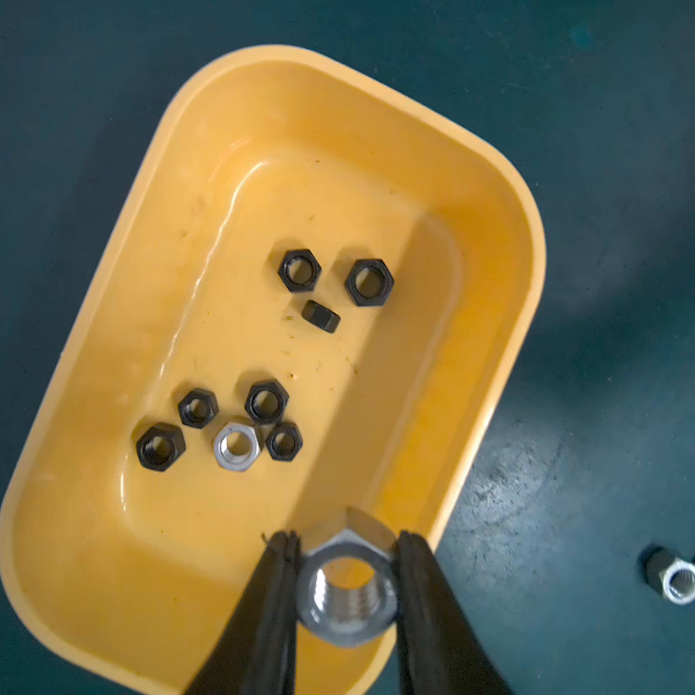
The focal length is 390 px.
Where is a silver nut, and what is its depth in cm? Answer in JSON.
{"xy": [347, 592], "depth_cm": 9.4}
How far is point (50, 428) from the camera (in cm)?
15.2
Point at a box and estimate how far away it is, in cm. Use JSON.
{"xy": [341, 180], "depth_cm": 21.4}
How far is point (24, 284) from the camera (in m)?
0.208
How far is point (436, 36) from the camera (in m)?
0.216
